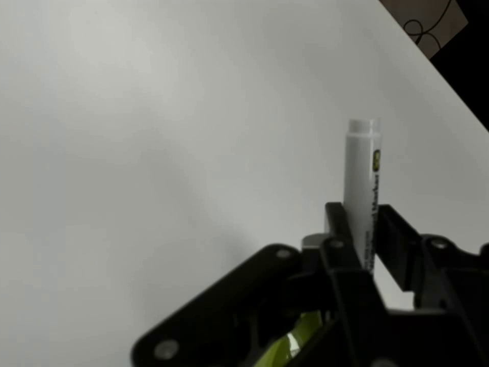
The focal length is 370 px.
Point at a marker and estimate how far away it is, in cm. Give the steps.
Position in the image: (360, 167)
Opposite edges: (344, 194), (377, 196)
Apparent size = sqrt((377 - 344)**2 + (196 - 194)**2) = 33 px
True size ~ 1.5 cm
Distance from the camera = focal length * true size / apparent size = 370 * 1.5 / 33 = 16.8 cm
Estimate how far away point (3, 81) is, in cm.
26.5
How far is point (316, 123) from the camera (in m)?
0.33
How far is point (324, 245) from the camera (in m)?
0.13
